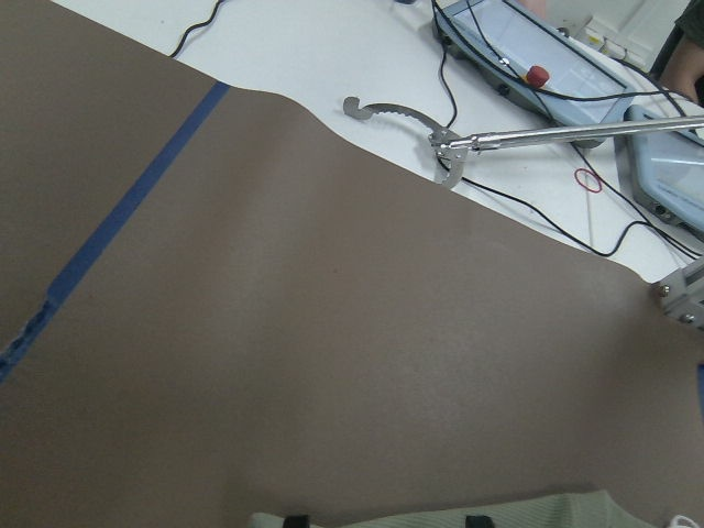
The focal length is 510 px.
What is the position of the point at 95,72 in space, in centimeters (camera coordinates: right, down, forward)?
(-16.5, -12.5, 32.6)

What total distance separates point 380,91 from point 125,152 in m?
0.385

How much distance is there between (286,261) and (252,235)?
2.5 centimetres

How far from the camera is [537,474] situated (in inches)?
10.83

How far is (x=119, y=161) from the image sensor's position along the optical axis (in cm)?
29.3

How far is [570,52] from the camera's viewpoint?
0.811 m

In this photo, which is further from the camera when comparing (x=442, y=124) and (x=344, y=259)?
(x=442, y=124)

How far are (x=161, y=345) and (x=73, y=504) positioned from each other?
0.073 m

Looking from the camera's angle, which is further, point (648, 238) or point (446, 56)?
point (446, 56)

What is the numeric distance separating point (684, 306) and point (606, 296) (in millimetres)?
56

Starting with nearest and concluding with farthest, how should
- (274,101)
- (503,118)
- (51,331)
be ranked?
(51,331) < (274,101) < (503,118)

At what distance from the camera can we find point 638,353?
0.357 metres

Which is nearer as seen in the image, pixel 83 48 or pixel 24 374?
pixel 24 374

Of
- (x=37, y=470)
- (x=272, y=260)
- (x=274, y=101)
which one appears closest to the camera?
(x=37, y=470)

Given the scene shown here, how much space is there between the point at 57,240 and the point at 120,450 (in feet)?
0.364

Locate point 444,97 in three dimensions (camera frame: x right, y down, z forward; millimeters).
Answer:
(119, -220, 662)

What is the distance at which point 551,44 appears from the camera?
801 millimetres

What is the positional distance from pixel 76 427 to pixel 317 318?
0.124 m

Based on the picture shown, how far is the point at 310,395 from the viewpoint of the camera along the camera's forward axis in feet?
0.834

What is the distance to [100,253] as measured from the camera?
0.257 metres

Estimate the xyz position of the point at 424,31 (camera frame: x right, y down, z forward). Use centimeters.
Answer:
(10.3, -34.2, 74.1)

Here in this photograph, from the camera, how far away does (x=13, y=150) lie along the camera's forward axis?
0.897 ft

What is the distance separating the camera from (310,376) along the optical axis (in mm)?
260
